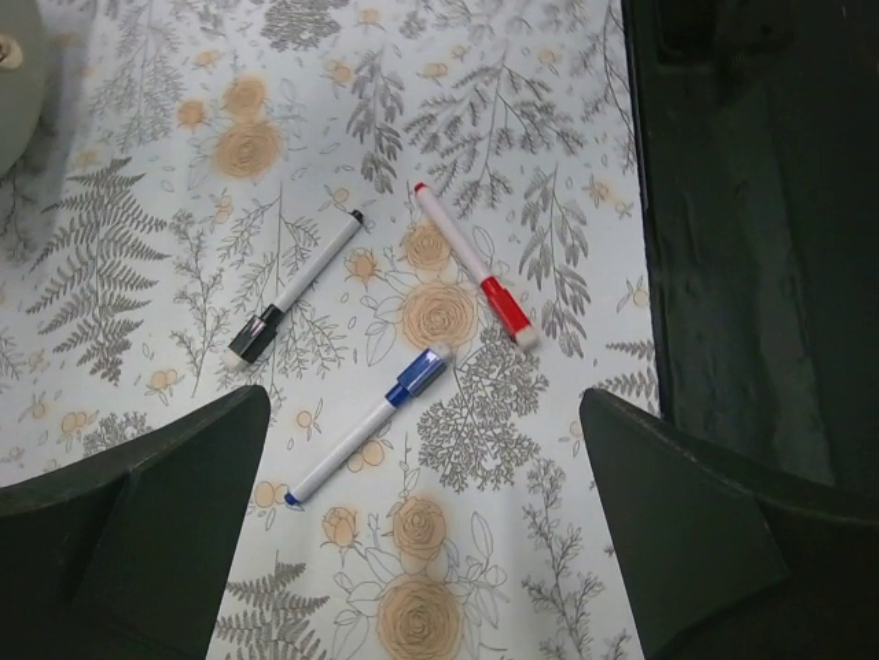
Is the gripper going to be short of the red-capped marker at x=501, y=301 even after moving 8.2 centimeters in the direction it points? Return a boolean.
True
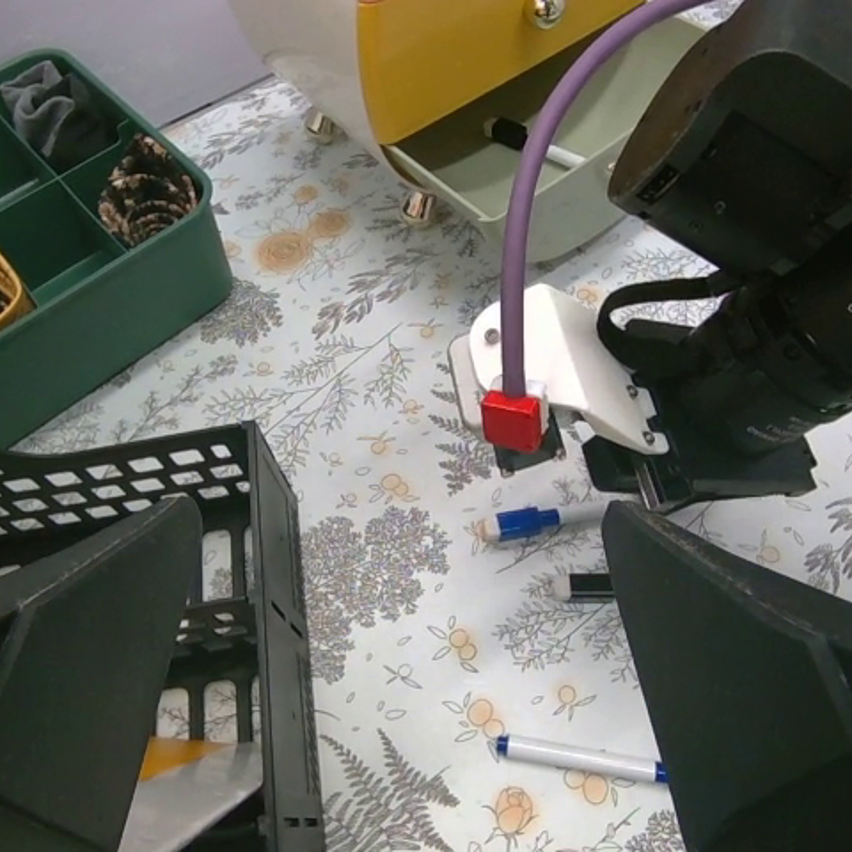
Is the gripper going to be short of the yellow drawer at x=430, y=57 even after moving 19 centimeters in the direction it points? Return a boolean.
True
